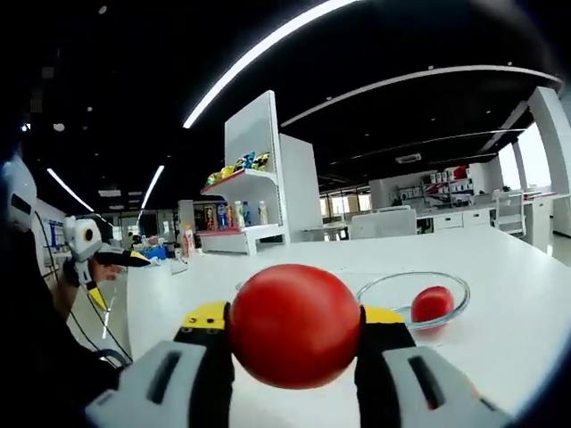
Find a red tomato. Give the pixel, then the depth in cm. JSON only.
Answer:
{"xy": [294, 325], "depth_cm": 6.3}

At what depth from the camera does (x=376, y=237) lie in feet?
3.74

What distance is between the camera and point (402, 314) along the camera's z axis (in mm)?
246

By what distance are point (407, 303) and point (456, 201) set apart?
709.5 centimetres

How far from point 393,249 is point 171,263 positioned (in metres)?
1.23

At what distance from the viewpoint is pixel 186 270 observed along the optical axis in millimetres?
758

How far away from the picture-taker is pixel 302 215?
129.44 inches

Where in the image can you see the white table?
(500, 339)

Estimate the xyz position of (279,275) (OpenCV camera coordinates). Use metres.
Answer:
(-0.009, 0.028, 0.085)

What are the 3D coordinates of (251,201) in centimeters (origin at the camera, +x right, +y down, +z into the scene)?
(-37.4, -10.8, 146.9)

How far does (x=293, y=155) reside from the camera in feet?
11.01

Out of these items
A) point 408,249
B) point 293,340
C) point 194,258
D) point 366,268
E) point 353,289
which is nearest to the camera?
point 293,340

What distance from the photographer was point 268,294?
2.91 inches

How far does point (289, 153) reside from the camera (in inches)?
128.83

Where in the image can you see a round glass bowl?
(375, 287)

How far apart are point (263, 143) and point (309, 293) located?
1510mm

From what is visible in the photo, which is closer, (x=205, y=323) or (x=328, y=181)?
(x=205, y=323)

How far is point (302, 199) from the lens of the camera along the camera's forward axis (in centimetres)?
339.4

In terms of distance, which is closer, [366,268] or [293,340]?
[293,340]

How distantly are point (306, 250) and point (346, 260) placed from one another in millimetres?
397
